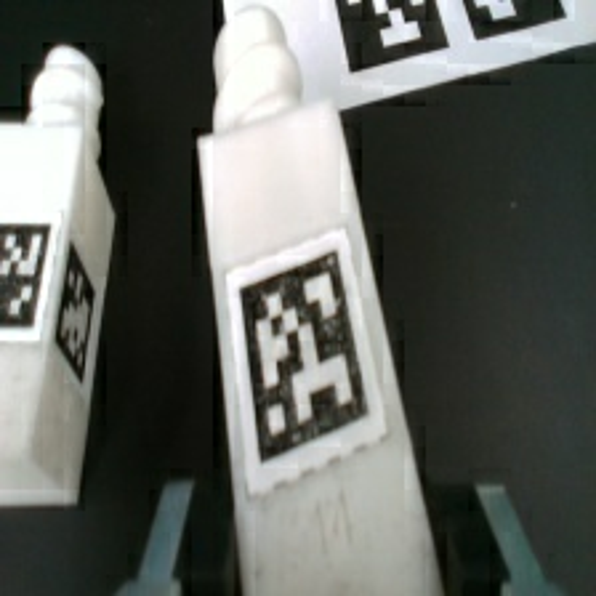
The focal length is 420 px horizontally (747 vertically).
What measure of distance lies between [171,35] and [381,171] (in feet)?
0.329

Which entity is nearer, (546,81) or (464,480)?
(464,480)

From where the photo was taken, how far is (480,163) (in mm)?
175

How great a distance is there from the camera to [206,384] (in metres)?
0.146

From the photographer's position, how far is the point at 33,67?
0.183 meters

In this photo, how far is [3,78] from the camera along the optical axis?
0.181 m

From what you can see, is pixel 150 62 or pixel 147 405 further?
pixel 150 62

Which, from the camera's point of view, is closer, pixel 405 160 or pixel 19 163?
pixel 19 163

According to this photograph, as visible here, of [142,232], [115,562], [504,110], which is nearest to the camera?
[115,562]

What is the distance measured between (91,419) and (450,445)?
0.397ft

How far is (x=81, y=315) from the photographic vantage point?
13.5 cm

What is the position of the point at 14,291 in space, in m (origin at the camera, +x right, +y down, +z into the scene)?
(-0.081, 0.000, 0.119)

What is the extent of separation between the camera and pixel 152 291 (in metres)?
0.155

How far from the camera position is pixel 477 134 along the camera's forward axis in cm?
17.9

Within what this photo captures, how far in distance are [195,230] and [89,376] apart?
1.86 inches

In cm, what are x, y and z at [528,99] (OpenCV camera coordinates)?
(9.9, -4.8, 18.5)

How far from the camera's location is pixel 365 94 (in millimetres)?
184

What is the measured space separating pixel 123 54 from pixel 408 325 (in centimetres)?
13.9

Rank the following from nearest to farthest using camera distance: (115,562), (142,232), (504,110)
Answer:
(115,562) < (142,232) < (504,110)

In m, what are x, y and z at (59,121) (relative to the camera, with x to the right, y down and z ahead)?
(-0.082, -0.033, 0.143)

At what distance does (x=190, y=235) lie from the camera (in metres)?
0.162

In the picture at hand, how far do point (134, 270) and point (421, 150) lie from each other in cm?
11.8

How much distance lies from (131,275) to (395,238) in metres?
0.100
